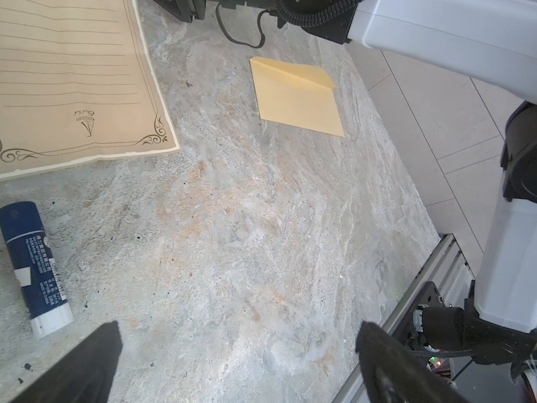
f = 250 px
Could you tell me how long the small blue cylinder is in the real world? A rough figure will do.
4 inches

